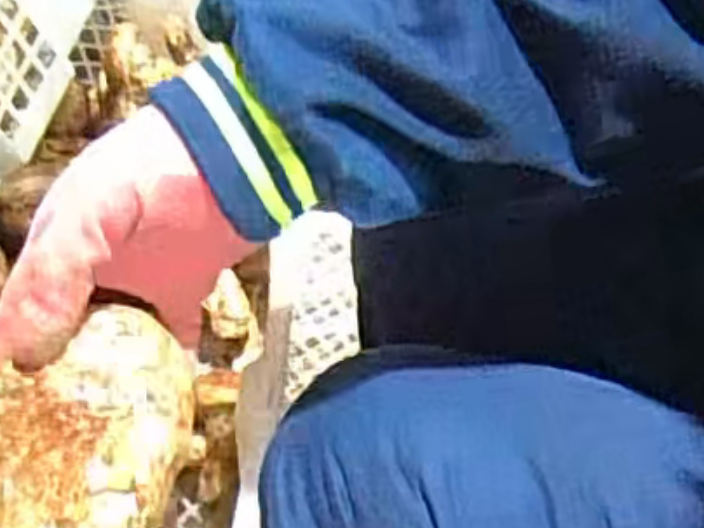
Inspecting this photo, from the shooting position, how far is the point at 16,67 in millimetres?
520

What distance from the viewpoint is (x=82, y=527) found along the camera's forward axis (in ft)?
1.13

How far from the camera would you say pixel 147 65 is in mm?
716

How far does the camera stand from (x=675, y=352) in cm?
45.4

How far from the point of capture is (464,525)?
41.6cm

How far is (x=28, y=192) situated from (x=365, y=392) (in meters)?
0.32

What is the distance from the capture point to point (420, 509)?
421 millimetres

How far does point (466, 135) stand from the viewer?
14.49 inches

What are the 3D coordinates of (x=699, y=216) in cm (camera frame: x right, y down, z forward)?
(15.4, -2.0, 45.2)

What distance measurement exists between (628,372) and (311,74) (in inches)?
8.38

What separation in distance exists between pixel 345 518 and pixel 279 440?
1.78 inches

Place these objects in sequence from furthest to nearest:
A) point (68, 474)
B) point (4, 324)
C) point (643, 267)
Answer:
point (643, 267)
point (4, 324)
point (68, 474)

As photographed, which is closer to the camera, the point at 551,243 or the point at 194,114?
the point at 194,114

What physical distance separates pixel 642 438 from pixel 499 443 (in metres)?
0.06

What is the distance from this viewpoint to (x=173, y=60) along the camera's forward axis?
721mm

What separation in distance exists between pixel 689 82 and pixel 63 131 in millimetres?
462

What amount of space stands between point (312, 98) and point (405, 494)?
0.569ft

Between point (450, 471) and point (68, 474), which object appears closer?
point (68, 474)

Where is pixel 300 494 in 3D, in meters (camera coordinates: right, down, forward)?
(-0.022, 0.101, 0.438)

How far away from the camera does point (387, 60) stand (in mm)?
359

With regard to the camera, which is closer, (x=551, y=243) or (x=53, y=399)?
(x=53, y=399)

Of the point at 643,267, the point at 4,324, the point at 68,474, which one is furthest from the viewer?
the point at 643,267

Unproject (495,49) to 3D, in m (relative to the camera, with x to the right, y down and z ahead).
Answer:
(0.050, -0.074, 0.360)
